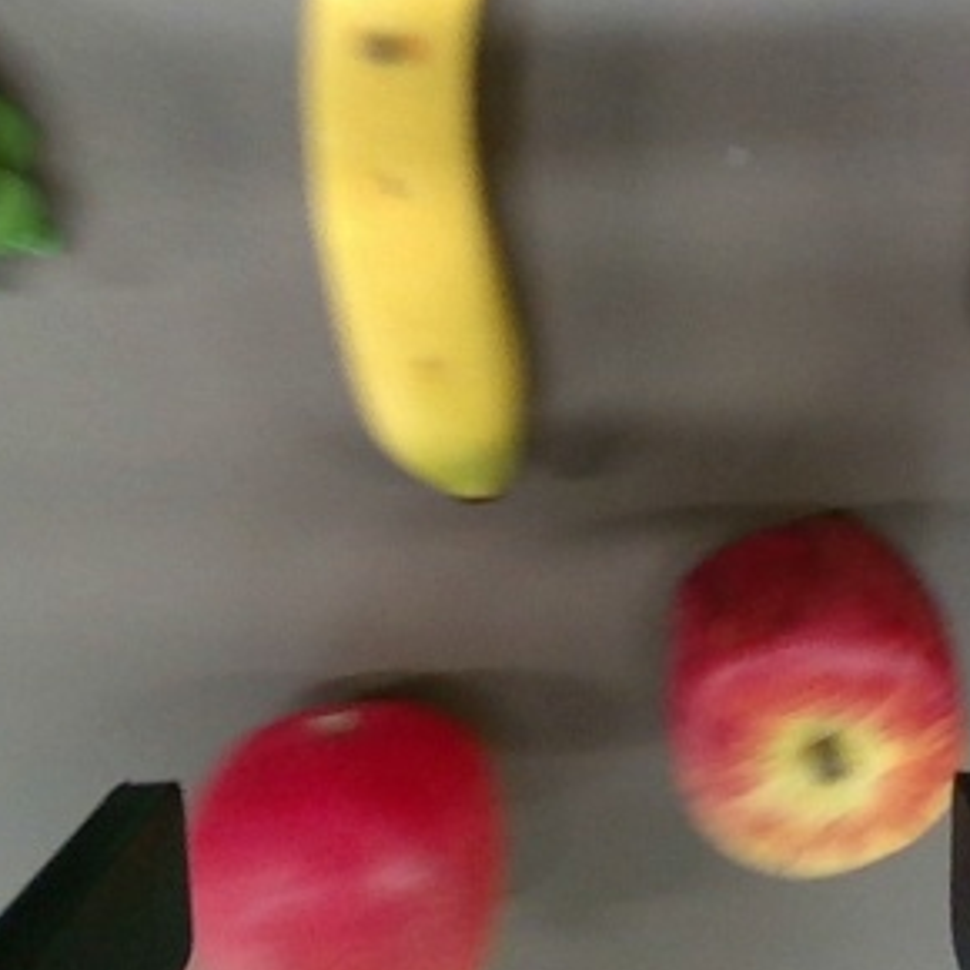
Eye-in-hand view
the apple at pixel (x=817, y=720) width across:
2.4 inches
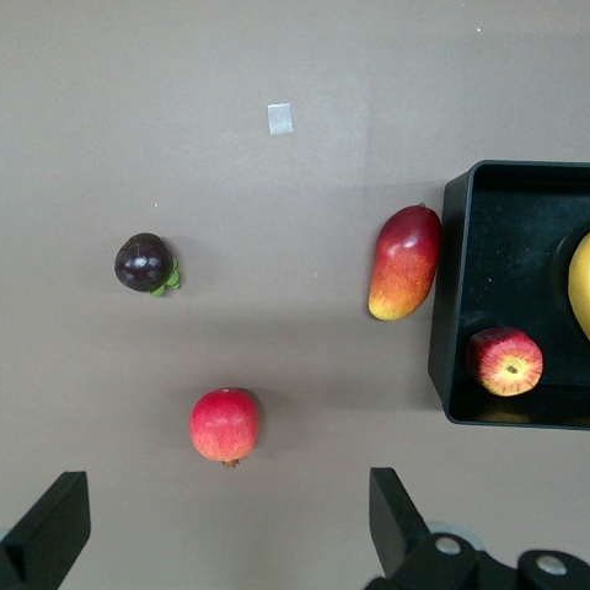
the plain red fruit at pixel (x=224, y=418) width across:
2.9 inches
